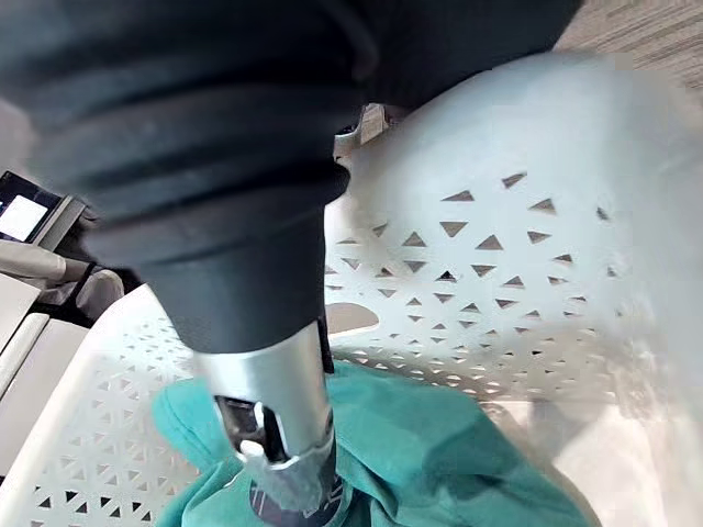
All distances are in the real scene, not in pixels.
the spot at 21,494–the spot at 59,456 distance: 0.02 meters.
depth at the spot at 59,456: 0.16 meters.
Distance (the spot at 416,444, the spot at 516,326): 0.06 meters.
depth at the spot at 639,250: 0.07 meters.
the spot at 21,494 distance to camera: 0.14 meters.
estimated depth of the spot at 214,349: 0.06 meters.
closest between the spot at 516,326 and the spot at 427,199: The spot at 427,199.
